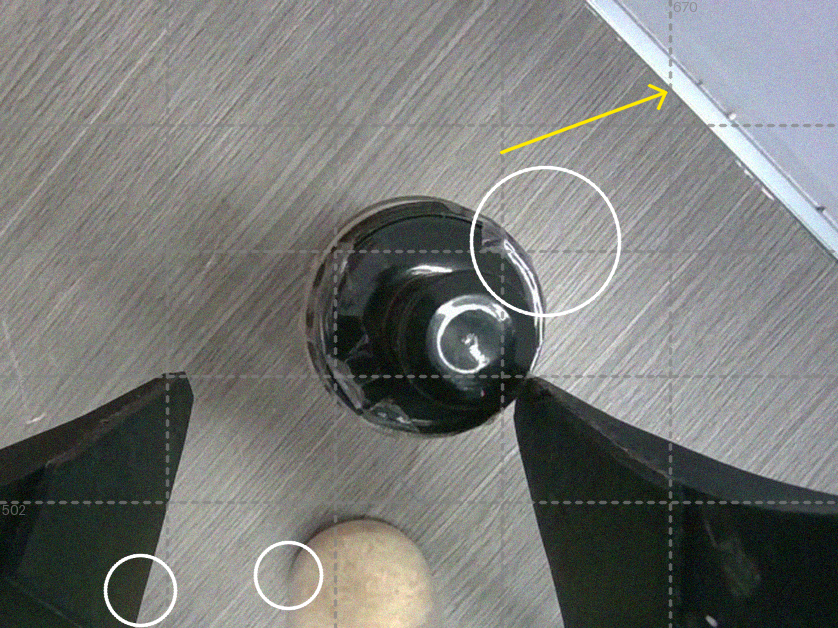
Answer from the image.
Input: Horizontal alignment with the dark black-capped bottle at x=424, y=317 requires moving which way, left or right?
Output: right
